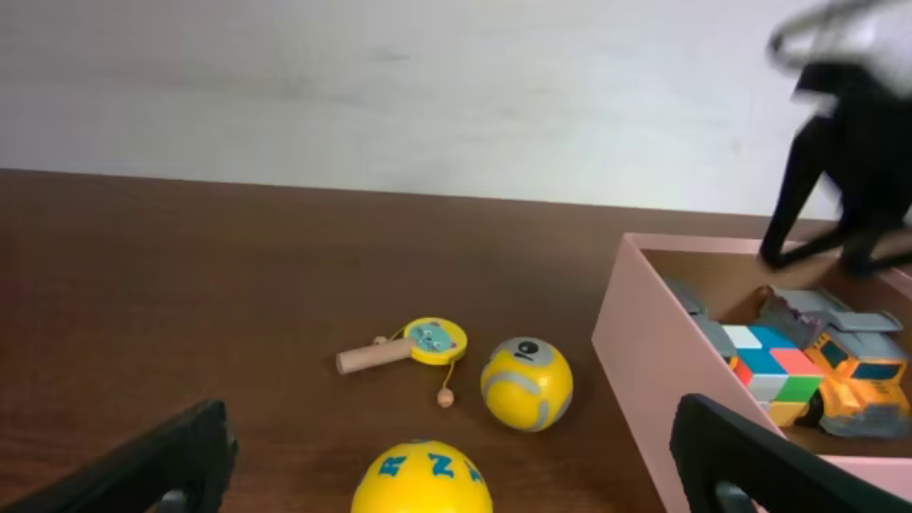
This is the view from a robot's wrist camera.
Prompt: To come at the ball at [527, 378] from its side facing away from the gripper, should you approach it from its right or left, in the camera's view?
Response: Right.

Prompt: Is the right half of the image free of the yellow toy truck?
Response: No.

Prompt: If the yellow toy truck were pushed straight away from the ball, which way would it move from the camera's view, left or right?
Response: Right.

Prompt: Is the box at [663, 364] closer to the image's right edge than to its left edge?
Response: Yes.

